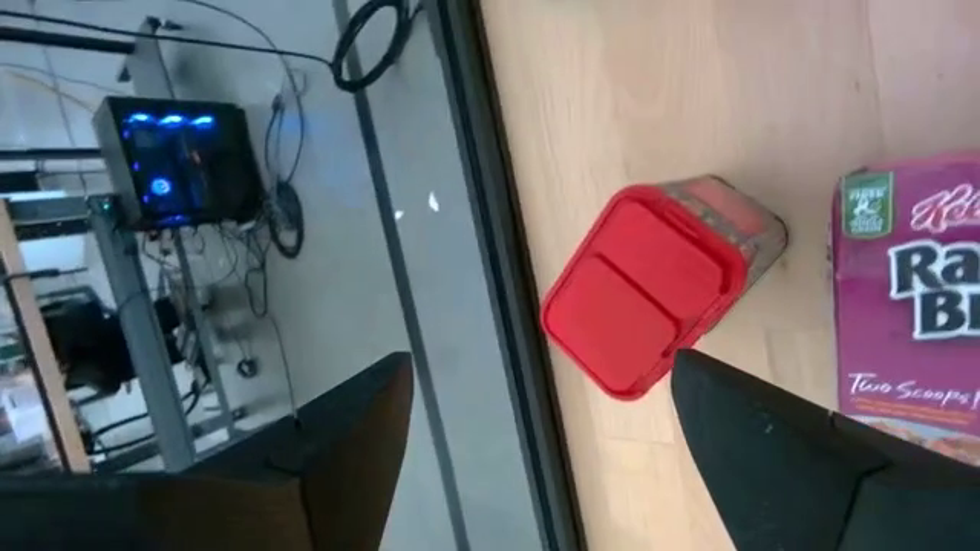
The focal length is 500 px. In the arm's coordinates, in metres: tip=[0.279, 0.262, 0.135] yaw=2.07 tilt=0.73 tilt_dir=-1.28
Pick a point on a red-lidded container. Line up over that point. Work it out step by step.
Red-lidded container: at (682, 244)
Where the gripper would land: (656, 309)
Error right in the image ≈ 0.007 m
Error up in the image ≈ 0.021 m
Image right, in the arm's axes = (cos(yaw), sin(yaw)) = (cos(2.07), sin(2.07)) = (-0.479, 0.878)
Image up, in the arm's axes = (-sin(yaw), cos(yaw)) = (-0.878, -0.479)
Move = error right * image right + error up * image up = 0.007 * (-0.479, 0.878) + 0.021 * (-0.878, -0.479) = (-0.022, -0.004) m
Goal = tip + move = (0.279, 0.262) + (-0.022, -0.004) = (0.257, 0.258) m
Distance to move = sqrt((-0.022)^2 + (-0.004)^2) = 0.022 m
Lined up before moving (within 0.02 m)? 0.022 >= 0.02, so no
